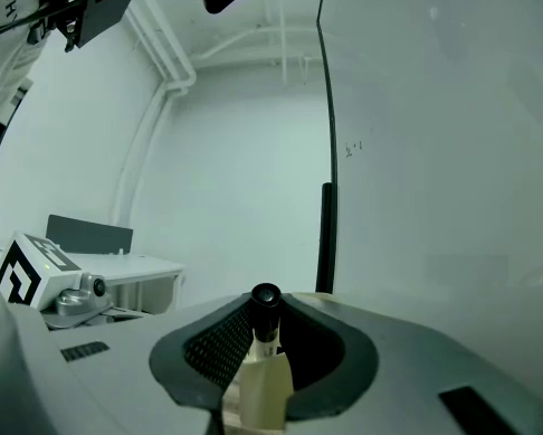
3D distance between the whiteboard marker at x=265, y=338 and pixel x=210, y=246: 1.56 m
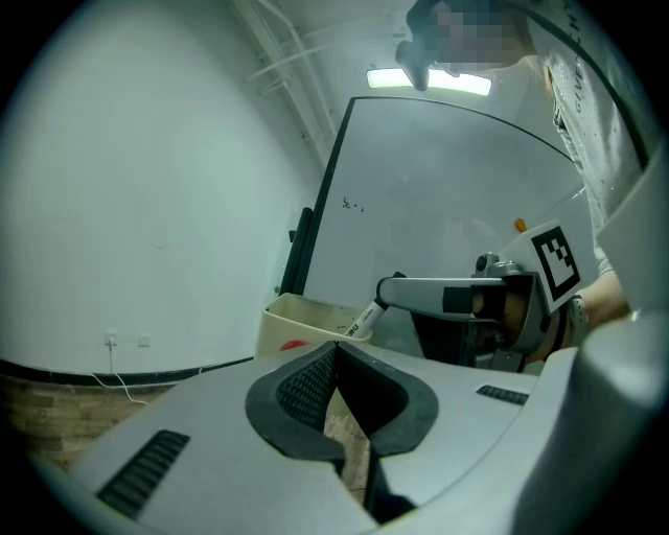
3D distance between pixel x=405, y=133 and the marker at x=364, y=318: 0.47 m
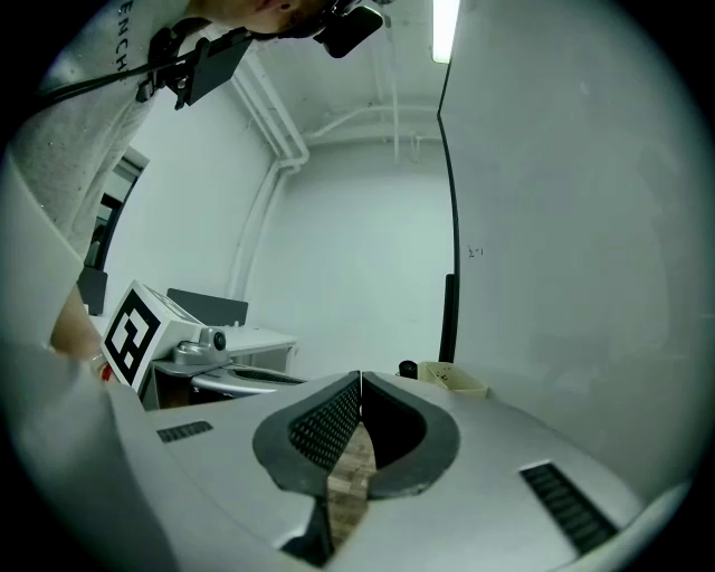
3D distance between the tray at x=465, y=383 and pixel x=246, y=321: 2.11 m
